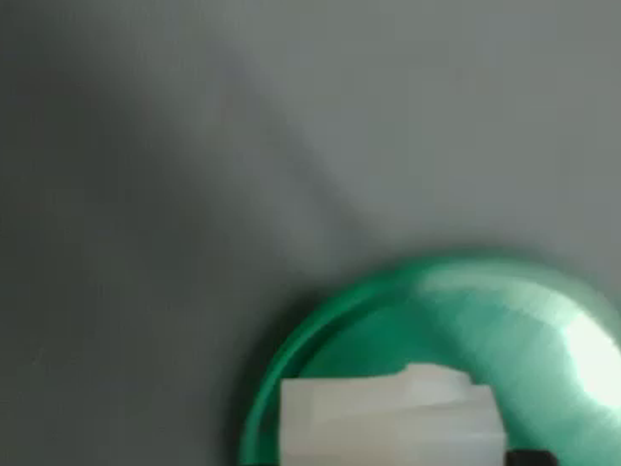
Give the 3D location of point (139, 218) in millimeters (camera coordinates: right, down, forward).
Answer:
(-31, -3, 184)

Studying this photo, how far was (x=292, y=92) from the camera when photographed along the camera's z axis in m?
0.179

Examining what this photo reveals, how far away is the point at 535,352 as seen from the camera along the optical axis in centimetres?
19.7

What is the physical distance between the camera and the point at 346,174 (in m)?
0.185

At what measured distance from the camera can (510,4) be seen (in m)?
0.177

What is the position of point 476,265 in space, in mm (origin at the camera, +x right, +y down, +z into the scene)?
(31, 6, 190)

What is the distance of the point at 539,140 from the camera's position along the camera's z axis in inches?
7.31

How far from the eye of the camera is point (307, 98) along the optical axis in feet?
0.590

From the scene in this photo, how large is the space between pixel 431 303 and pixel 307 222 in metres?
0.028

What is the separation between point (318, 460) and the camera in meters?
0.119

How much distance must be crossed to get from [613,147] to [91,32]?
9.5 cm

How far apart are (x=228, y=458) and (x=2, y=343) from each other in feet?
0.159

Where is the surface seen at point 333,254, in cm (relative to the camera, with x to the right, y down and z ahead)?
(0.4, 0.4, 19.0)

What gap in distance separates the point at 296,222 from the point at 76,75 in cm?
4.6

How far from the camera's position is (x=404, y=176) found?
0.610 feet

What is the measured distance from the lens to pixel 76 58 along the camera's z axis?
0.174 m

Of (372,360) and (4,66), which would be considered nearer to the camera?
(4,66)

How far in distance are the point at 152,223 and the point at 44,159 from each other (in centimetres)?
2.1

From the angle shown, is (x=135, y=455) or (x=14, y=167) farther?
(x=135, y=455)
